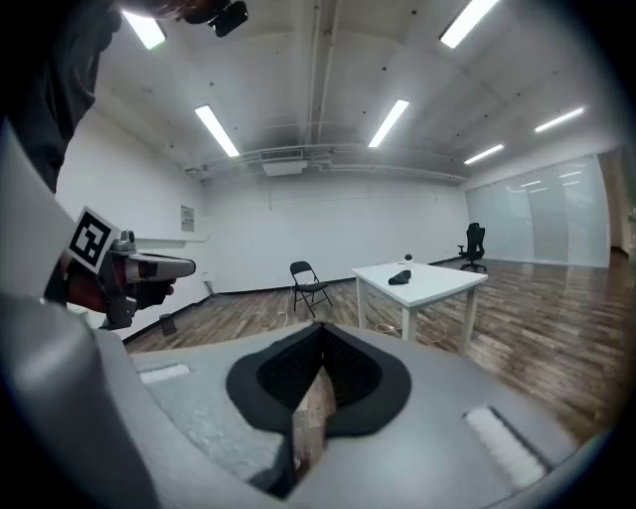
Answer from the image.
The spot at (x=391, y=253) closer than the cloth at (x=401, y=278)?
no
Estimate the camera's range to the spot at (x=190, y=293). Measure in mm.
2410 millimetres
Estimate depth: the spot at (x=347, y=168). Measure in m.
2.932 metres
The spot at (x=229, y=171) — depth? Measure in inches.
120.2 inches
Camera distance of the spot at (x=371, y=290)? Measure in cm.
266.6 centimetres
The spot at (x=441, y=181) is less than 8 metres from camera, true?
yes
